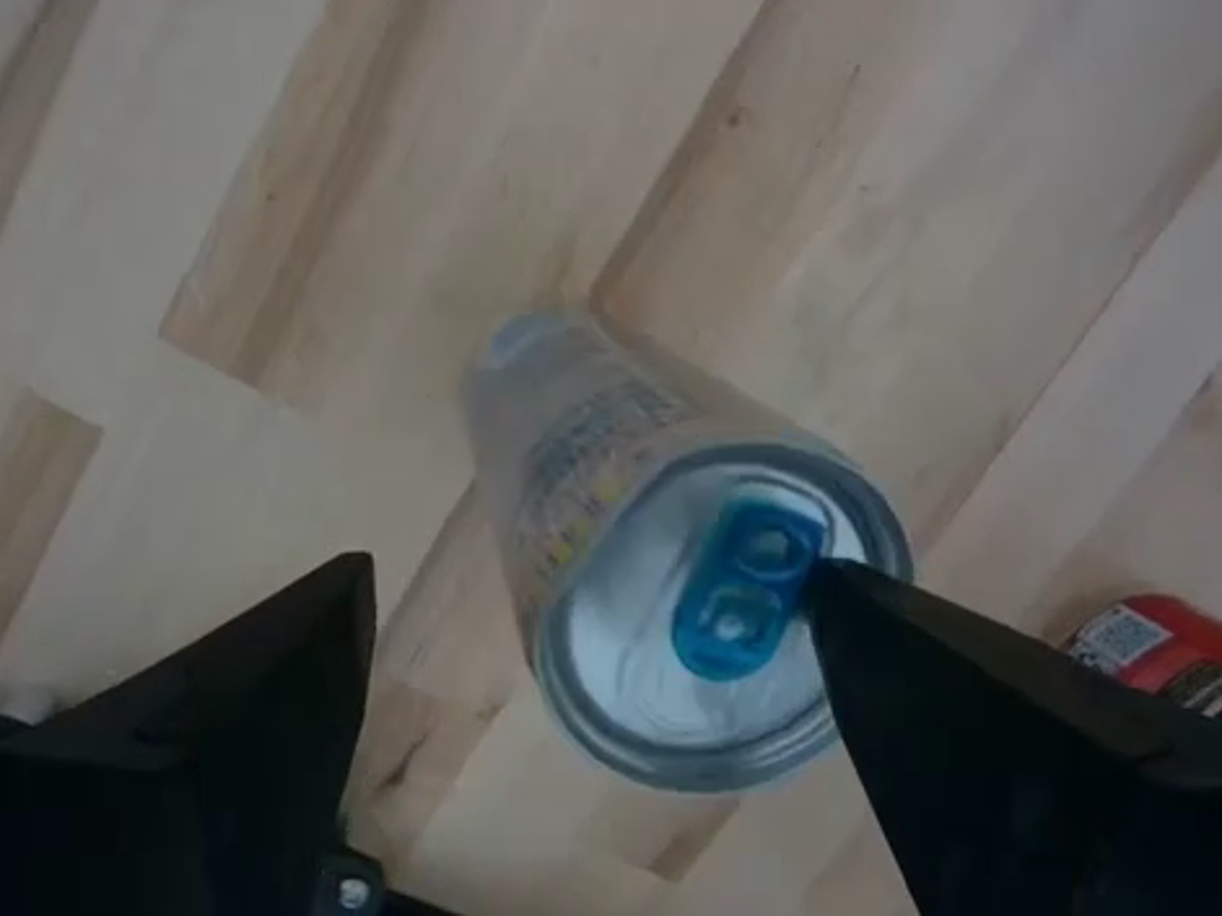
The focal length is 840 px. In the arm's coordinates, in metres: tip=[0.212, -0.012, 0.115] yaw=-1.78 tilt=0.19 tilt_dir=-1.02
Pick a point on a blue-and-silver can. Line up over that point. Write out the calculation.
Blue-and-silver can: pixel (675, 592)
Spot straight below the gripper: (615, 603)
Error right in the image ≈ 0.008 m
Error up in the image ≈ 0.001 m
Image right, in the arm's axes = (cos(yaw), sin(yaw)) = (cos(-1.78), sin(-1.78)) = (-0.208, -0.978)
Image up, in the arm's axes = (-sin(yaw), cos(yaw)) = (0.978, -0.208)
Move = error right * image right + error up * image up = 0.008 * (-0.208, -0.978) + 0.001 * (0.978, -0.208) = (-0.001, -0.008) m
New position = tip + move = (0.212, -0.012) + (-0.001, -0.008) = (0.211, -0.020) m
Distance to move = sqrt((-0.001)^2 + (-0.008)^2) = 0.008 m
Lined up before the move (within 0.02 m)? 0.008 < 0.02, so yes
